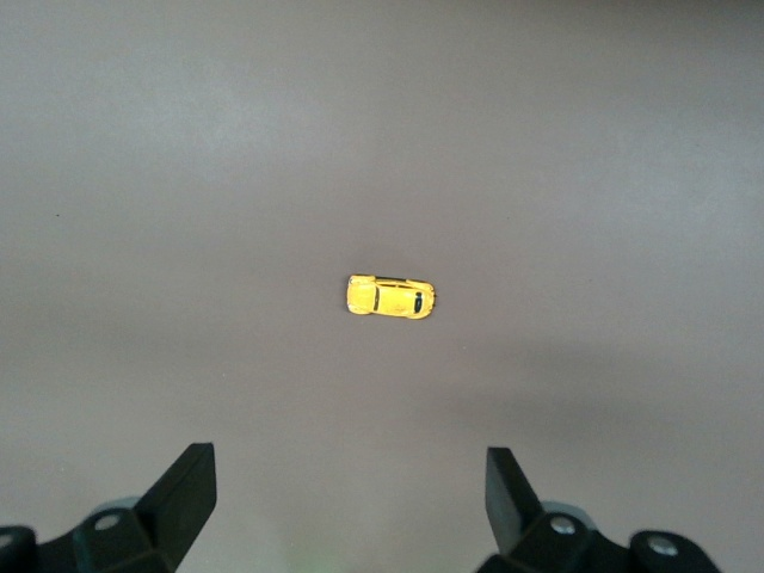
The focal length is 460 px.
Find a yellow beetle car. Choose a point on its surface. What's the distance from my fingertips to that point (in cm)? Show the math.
Where the fingertips would meet: at (354, 456), depth ≈ 16.4 cm
Yellow beetle car: at (373, 295), depth ≈ 55.2 cm
Forward = object depth - fingertip depth = 55.2 - 16.4 = 38.8 cm
Right of the fingertips ≈ -0.3 cm
Down from the fingertips ≈ -5.1 cm
Distance = √(forward² + right² + down²) = √(38.8² + (-0.3)² + (-5.1)²) = 39.1 cm
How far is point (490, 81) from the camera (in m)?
0.535
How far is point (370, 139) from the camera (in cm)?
55.0
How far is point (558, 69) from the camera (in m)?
0.531
